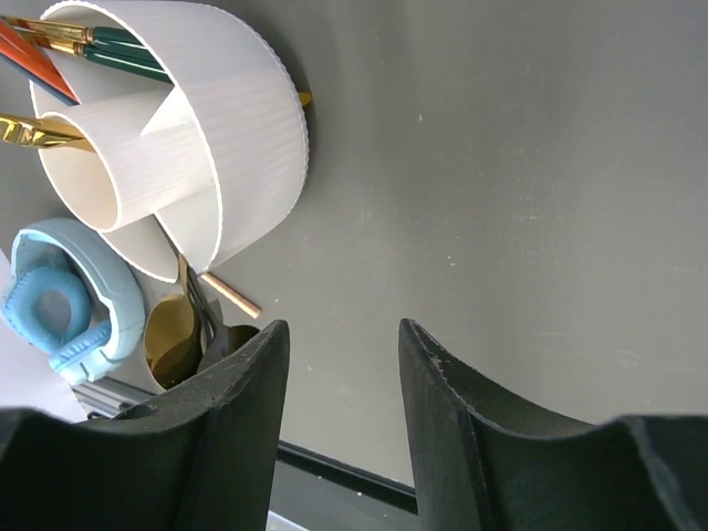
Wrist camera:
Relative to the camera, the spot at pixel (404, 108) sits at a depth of 23.7 cm.
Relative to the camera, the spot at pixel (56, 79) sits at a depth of 22.1 cm.
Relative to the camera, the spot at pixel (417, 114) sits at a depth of 23.5 cm.
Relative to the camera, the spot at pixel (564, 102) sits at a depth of 19.7 cm.
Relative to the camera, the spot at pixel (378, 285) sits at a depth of 30.7 cm.
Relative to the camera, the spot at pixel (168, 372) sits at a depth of 20.0 cm.
